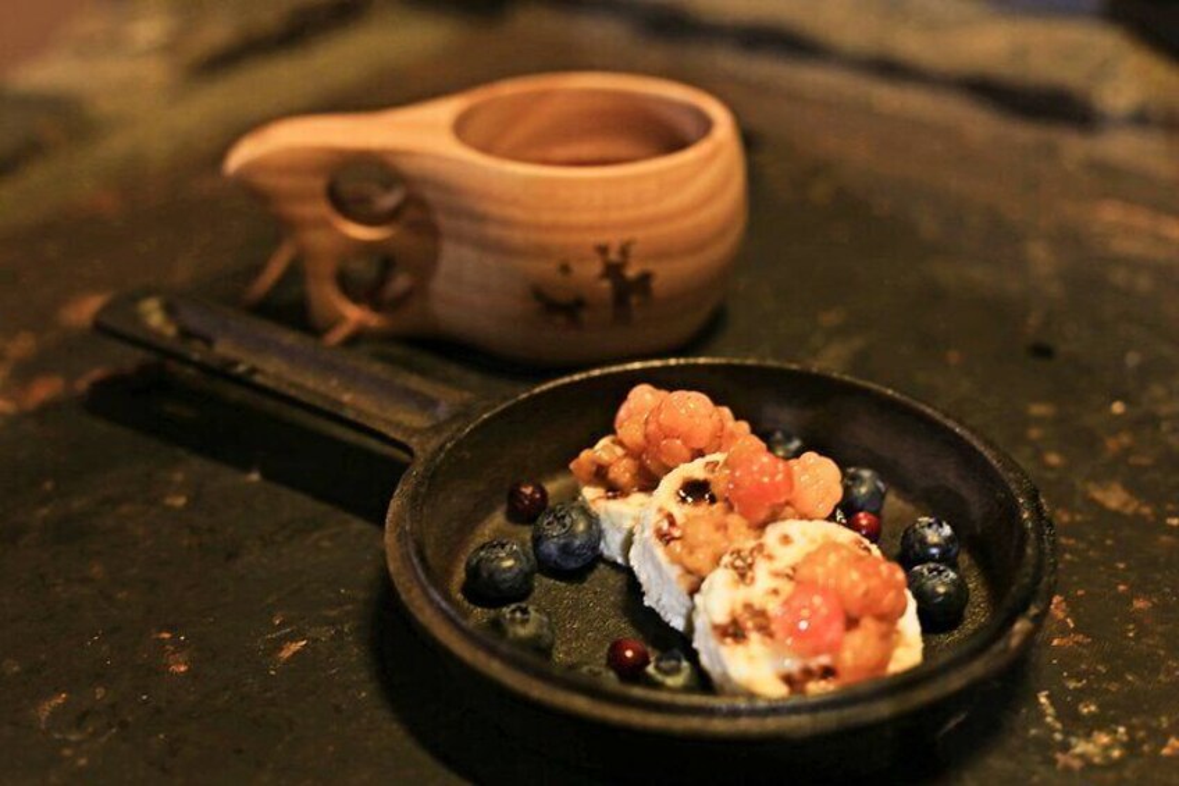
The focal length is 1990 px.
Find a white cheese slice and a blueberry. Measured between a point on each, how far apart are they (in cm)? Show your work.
White cheese slice: pixel (768, 593), depth: about 39.3 cm
Blueberry: pixel (501, 572), depth: about 42.6 cm
Difference across the image: about 5.4 cm
Depth difference = 42.6 - 39.3 = 3.3 cm
Straight-line distance = sqrt(difference across the image^2 + depth difference^2) = sqrt(5.4^2 + 3.3^2) = 6.3 cm
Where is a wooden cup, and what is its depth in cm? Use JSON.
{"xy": [512, 214], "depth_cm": 49.3}
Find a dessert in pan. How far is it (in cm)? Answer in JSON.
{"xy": [727, 555], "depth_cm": 40.5}
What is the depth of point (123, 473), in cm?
49.2
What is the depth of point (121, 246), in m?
0.616
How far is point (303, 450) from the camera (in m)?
0.498
